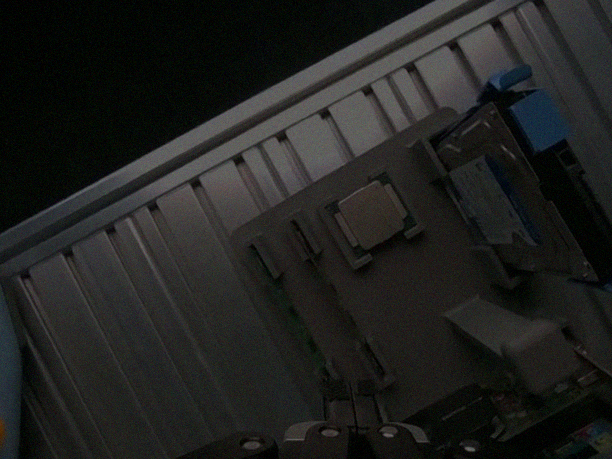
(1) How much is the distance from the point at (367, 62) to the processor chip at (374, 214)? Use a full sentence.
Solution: A string stretched from the point at (367, 62) to the processor chip at (374, 214) would measure 0.130 meters.
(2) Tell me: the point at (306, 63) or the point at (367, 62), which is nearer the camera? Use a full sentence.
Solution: Of the point at (306, 63) and the point at (367, 62), nearest the camera position is the point at (367, 62).
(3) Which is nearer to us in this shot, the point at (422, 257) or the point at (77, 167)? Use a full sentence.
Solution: Of the two, the point at (422, 257) and the point at (77, 167), the one nearest the camera is the point at (422, 257).
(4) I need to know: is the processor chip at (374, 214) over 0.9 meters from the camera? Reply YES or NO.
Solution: NO
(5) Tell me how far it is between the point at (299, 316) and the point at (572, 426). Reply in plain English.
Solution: Straight-line distance, the point at (299, 316) to the point at (572, 426): 0.226 meters.
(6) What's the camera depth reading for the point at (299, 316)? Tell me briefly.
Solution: The point at (299, 316) is at a depth of 0.369 meters.
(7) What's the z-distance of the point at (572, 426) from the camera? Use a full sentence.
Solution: Seen from the camera, the point at (572, 426) lies at a depth of 0.350 meters.
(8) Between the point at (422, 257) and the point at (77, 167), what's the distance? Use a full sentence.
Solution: The distance separating the point at (422, 257) and the point at (77, 167) is roughly 1.135 meters.
